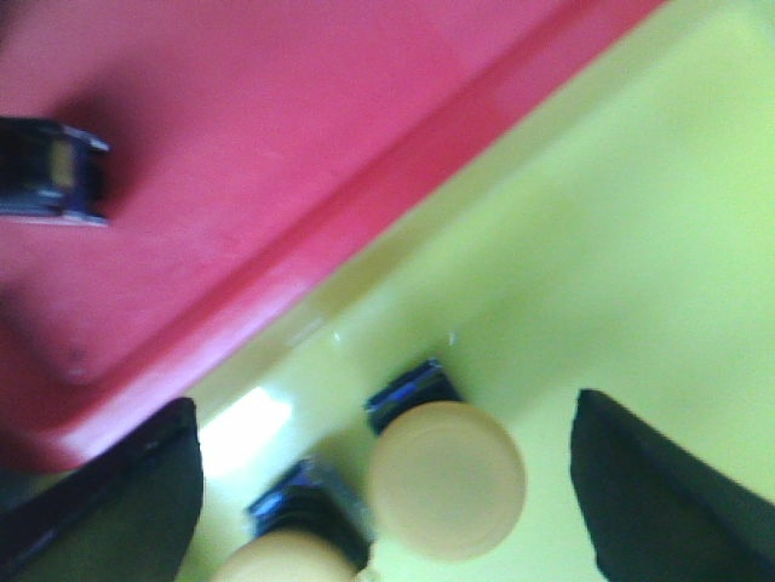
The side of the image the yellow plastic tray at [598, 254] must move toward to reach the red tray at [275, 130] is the left.
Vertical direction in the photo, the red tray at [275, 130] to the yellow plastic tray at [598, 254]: down.
